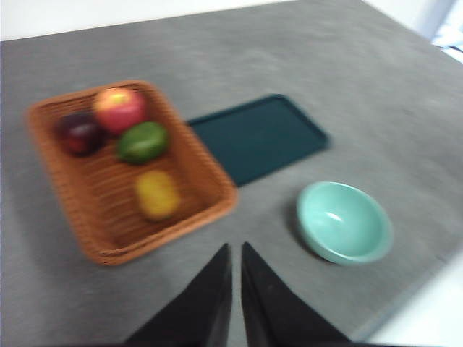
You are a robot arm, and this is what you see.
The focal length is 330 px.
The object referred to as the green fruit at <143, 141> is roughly 0.08 m long.
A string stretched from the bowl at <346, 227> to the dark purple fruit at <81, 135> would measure 0.40 m.
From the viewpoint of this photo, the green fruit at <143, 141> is 0.47 m away.
